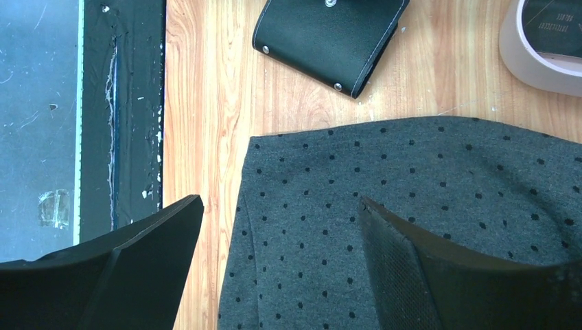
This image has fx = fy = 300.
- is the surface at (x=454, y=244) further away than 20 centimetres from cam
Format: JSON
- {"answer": false}
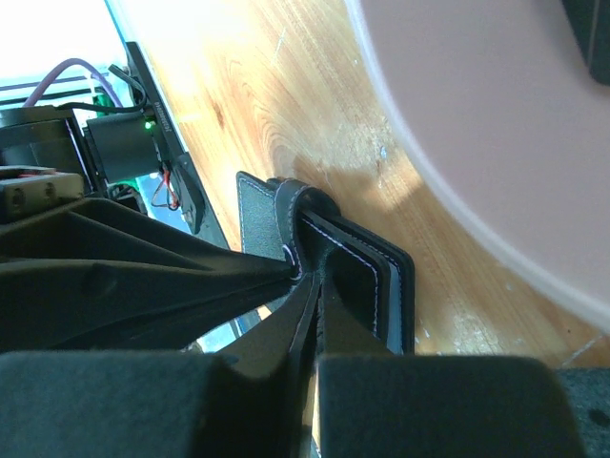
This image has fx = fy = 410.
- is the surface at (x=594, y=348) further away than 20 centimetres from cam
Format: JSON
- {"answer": false}
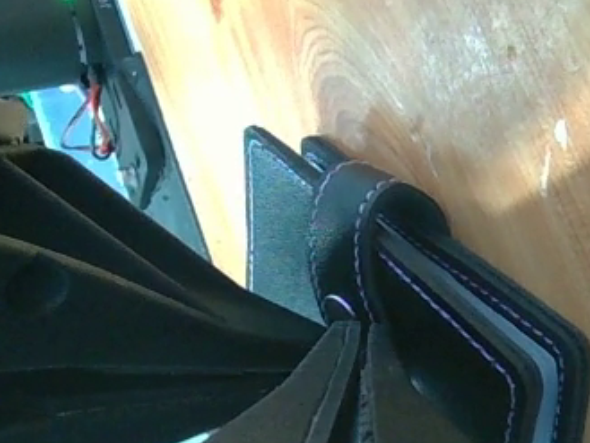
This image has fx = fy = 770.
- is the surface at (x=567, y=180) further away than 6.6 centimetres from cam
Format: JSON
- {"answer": true}
